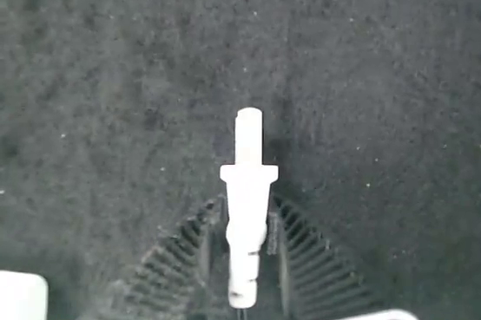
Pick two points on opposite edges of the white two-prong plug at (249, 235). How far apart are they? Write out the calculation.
Actual span ≈ 5.8 cm
Endpoints: (249, 107), (249, 307)
Apparent span = 307 - 107 = 200 px
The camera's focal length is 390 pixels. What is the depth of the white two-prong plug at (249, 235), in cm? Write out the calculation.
Depth = focal length · actual span / apparent span = 390 · 5.8 / 200 = 11.3 cm
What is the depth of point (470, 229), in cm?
12.7
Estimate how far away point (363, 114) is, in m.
0.121
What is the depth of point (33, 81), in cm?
11.7
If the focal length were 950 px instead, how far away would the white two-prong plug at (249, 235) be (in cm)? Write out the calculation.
Depth = focal length · actual span / apparent span = 950 · 5.8 / 200 = 27.6 cm
